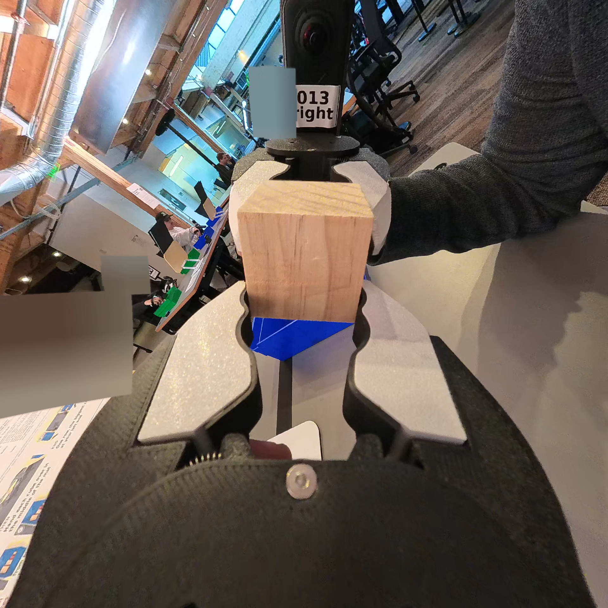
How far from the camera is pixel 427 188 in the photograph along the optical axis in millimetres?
281

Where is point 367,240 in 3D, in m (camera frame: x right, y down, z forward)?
(0.024, -0.024, 0.095)

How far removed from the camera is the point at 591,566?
0.203m

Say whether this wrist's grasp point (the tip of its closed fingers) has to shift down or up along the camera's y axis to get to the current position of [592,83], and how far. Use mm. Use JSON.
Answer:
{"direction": "up", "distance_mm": 152}

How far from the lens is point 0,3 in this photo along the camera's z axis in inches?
89.14

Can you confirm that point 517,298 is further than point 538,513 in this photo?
Yes

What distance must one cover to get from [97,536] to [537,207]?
0.417 m

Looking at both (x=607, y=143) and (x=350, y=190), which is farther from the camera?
(x=607, y=143)

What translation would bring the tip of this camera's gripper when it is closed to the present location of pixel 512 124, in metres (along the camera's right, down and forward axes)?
(0.208, -0.169, 0.112)

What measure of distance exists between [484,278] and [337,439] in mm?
345

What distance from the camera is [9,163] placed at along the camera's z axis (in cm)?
362.5

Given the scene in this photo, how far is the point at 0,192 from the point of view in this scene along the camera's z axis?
2818 millimetres

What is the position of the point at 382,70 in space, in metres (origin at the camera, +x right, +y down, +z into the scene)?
(0.772, -2.293, 2.501)

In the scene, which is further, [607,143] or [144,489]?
[607,143]

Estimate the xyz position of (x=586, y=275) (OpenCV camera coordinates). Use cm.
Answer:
(33.2, -3.3, 29.9)

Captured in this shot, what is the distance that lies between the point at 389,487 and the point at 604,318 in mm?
375

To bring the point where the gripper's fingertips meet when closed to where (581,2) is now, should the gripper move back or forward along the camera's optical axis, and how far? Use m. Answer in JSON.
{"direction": "forward", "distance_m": 0.024}

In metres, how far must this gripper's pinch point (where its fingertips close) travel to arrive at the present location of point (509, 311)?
0.337

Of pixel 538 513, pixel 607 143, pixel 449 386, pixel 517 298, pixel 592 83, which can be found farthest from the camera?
pixel 517 298

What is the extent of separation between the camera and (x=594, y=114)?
0.206 m

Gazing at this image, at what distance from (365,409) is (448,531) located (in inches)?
1.10

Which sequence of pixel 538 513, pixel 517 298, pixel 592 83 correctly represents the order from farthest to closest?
pixel 517 298 → pixel 592 83 → pixel 538 513

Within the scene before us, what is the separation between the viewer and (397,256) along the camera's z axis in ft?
0.980

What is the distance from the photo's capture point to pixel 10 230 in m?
3.809

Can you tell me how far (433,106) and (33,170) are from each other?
4.648 metres

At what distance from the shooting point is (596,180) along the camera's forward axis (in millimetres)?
266

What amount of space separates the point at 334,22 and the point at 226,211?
3.757 m
